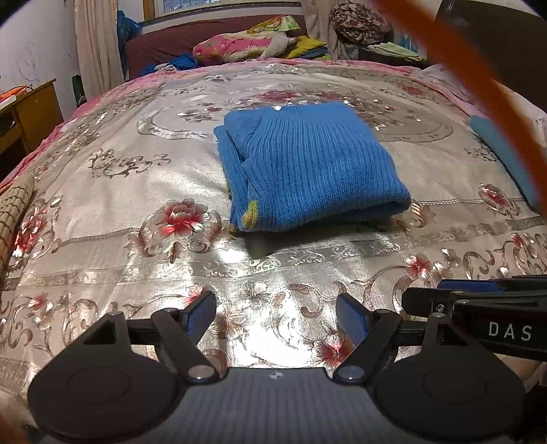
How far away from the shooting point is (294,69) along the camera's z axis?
2.546 feet

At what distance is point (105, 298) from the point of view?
17.6 cm

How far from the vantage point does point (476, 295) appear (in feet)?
0.324

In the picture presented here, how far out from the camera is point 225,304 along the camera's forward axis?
178mm

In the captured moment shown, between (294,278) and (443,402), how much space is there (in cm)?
15.7

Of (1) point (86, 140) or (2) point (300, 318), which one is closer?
(2) point (300, 318)

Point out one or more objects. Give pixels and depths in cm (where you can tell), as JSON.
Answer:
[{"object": "blue ribbed knit garment", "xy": [308, 167], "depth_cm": 22.4}, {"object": "floral bedspread", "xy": [137, 205], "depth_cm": 25.4}, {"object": "orange strap", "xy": [479, 85]}]

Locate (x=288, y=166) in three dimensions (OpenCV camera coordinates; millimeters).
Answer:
(14, -49, 225)

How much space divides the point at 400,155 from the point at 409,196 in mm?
153

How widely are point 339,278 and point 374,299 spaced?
33mm

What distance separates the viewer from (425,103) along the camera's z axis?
656mm

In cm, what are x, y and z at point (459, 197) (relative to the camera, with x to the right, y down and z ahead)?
(24.0, -3.5, 26.6)

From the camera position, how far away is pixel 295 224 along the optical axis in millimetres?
206

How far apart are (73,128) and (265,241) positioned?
788 mm

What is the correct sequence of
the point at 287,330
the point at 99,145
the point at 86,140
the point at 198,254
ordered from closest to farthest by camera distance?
1. the point at 287,330
2. the point at 198,254
3. the point at 99,145
4. the point at 86,140

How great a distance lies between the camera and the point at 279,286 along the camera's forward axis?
18.9cm

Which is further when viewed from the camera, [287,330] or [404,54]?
[404,54]

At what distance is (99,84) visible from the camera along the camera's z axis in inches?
63.33
